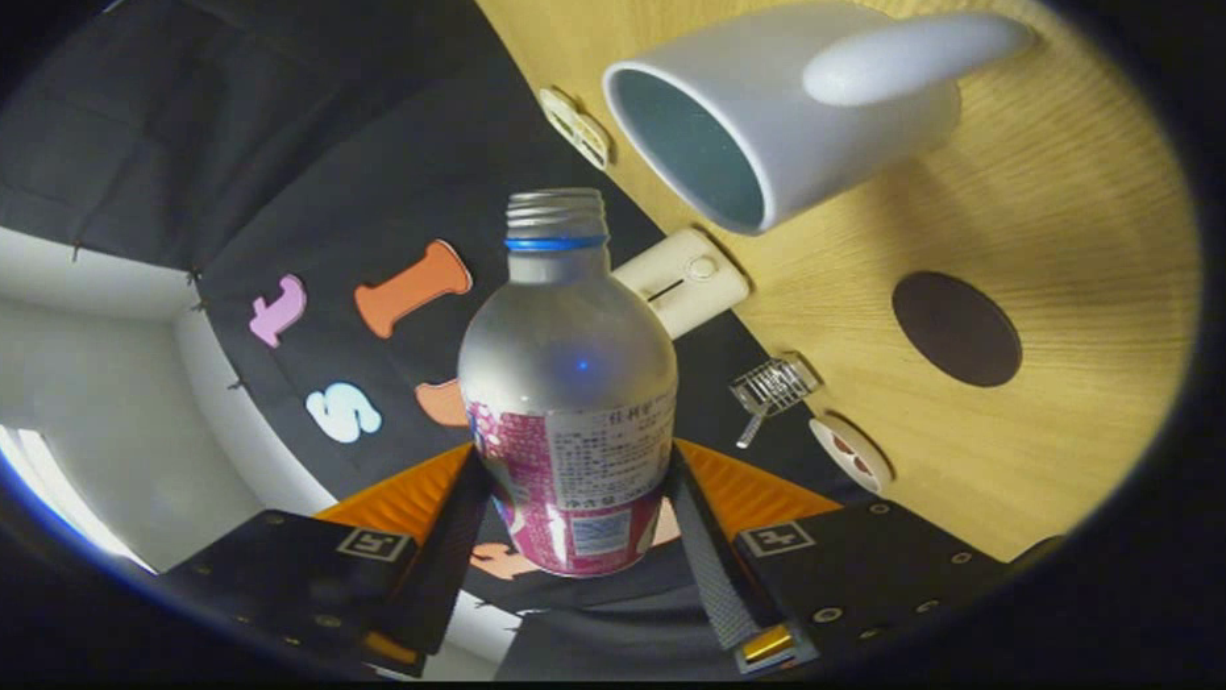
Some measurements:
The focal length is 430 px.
Q1. Give me the depth of the bottle. Use mm. Return JSON.
A1. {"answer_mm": 102}

Q2. Give me the depth of the white cup. Use mm. Return JSON.
A2. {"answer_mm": 82}

Q3. How wide should I open the fingers to get around the bottle, in mm? Return JSON.
A3. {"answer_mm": 59}

